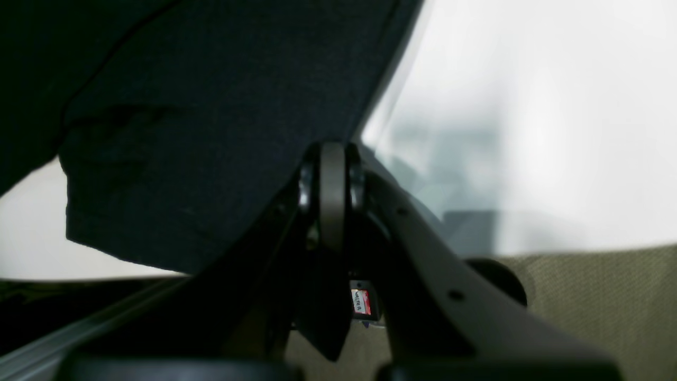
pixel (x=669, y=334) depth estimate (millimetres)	655
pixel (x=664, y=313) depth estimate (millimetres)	652
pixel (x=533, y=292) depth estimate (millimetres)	738
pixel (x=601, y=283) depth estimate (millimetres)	684
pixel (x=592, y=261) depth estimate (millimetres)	680
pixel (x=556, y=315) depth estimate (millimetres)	730
